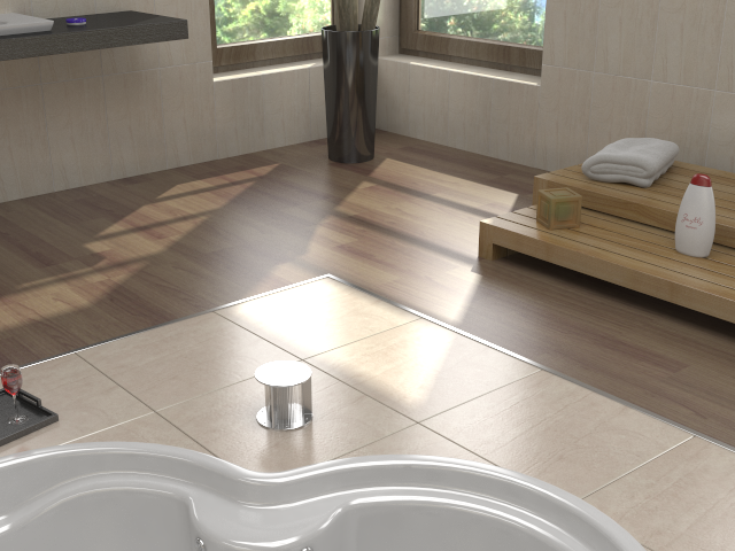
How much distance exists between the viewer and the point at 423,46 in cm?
570

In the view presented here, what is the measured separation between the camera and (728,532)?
222 centimetres

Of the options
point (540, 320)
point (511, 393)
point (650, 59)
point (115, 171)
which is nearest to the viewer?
point (511, 393)

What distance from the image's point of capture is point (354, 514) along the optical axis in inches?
95.0

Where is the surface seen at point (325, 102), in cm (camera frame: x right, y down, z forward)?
(-21, -87, 516)

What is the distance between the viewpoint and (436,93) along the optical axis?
547cm

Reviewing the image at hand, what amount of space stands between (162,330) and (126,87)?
197 centimetres

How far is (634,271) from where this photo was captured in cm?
334

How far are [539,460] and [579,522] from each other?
10.1 inches

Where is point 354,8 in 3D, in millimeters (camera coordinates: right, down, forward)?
(-67, -1310, 5056)

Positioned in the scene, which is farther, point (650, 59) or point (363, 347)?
point (650, 59)

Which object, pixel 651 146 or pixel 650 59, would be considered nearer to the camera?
pixel 651 146

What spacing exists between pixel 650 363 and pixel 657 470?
60 cm

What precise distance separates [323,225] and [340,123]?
1.03 meters

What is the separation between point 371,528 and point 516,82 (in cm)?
311

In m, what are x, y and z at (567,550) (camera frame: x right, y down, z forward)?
(0.44, 0.61, 2.25)

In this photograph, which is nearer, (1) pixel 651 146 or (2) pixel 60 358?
(2) pixel 60 358

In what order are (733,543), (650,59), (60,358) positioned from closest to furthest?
(733,543) < (60,358) < (650,59)

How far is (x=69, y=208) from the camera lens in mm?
4471

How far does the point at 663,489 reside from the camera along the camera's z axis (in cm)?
238

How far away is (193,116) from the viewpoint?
5103mm

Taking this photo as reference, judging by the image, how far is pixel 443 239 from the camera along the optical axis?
13.3 ft

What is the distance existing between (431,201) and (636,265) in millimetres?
1348
